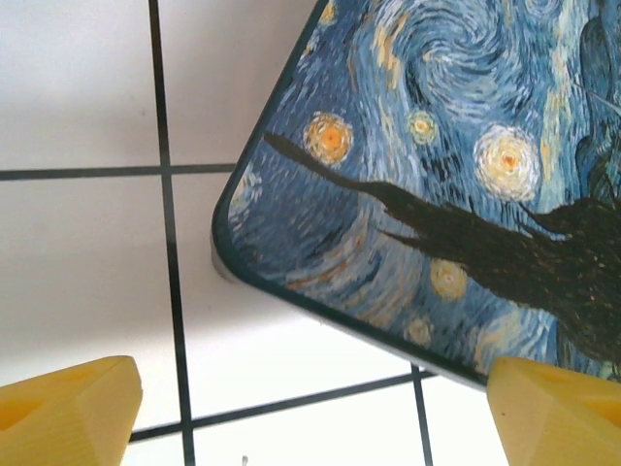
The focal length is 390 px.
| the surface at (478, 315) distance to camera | 0.100 m. |
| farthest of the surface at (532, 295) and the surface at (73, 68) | The surface at (73, 68). |
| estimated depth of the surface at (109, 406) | 0.081 m. |
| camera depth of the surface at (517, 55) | 0.116 m. |
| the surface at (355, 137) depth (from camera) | 0.097 m. |
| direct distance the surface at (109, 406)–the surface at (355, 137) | 0.083 m. |
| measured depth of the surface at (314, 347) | 0.162 m. |
